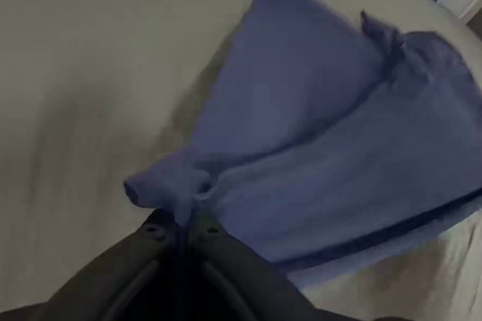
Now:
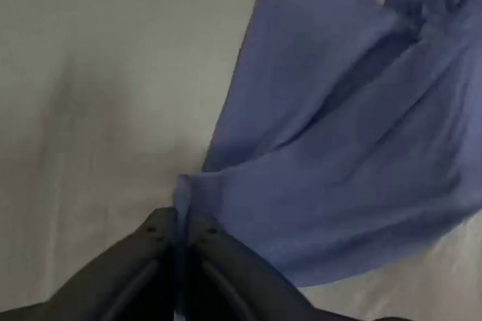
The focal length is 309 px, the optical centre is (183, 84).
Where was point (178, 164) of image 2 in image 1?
hidden
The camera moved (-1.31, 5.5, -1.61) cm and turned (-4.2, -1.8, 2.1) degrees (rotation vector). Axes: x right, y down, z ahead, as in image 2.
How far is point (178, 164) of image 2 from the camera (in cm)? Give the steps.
In image 1: hidden, so can't triangulate
Depth ≈ 19.1 cm
